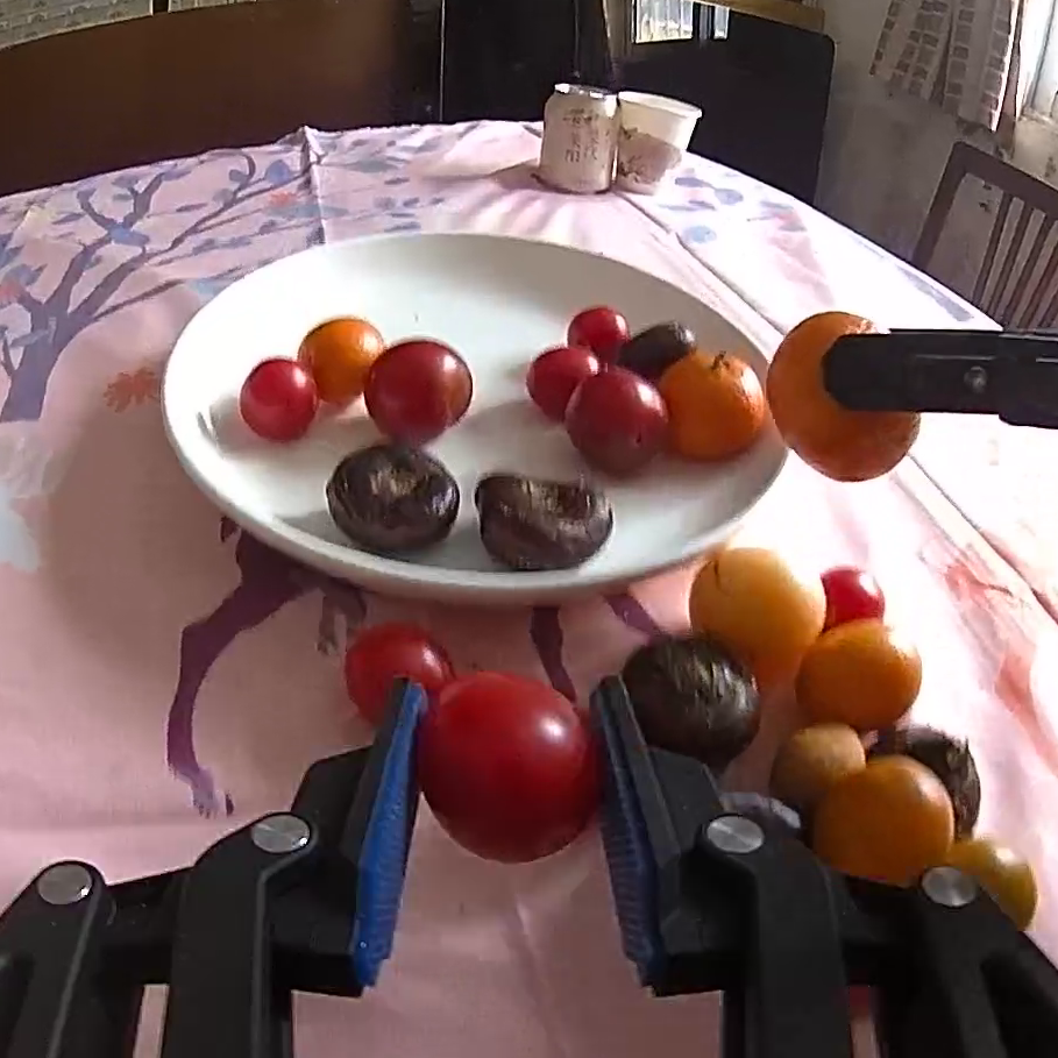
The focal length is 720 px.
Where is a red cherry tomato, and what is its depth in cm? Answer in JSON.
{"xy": [504, 753], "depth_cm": 9.8}
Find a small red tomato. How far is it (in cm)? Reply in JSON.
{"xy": [278, 400], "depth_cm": 25.6}
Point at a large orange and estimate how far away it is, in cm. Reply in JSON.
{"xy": [847, 444], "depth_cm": 16.5}
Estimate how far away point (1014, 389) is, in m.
0.121
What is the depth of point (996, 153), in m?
1.097
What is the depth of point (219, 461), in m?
0.239
